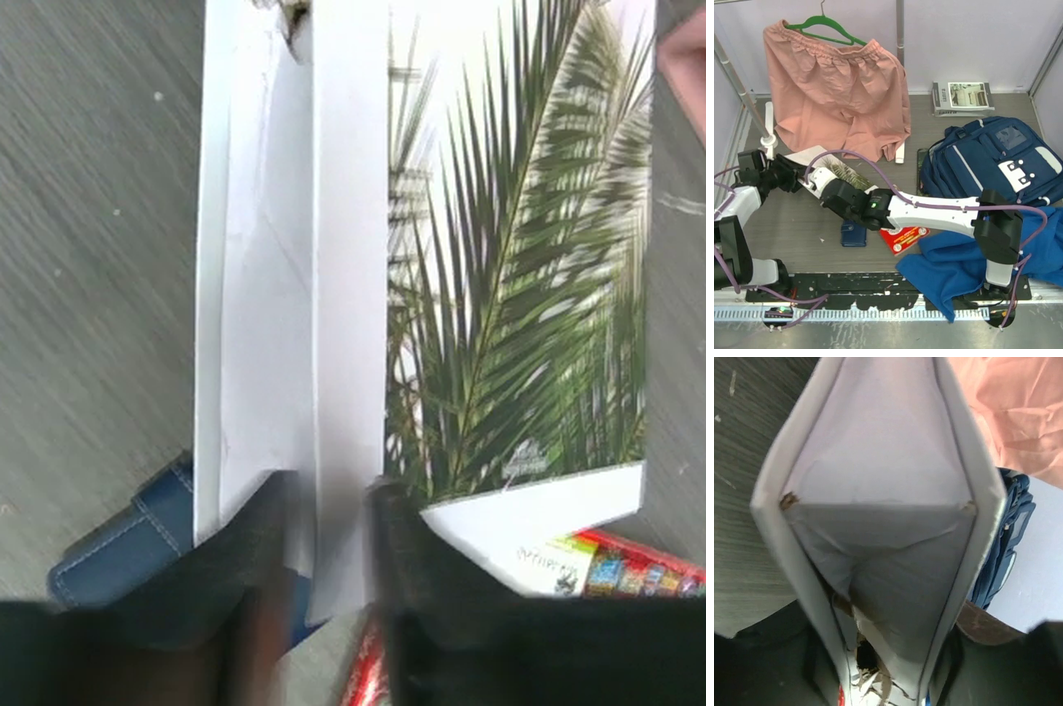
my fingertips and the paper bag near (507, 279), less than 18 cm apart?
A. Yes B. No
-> A
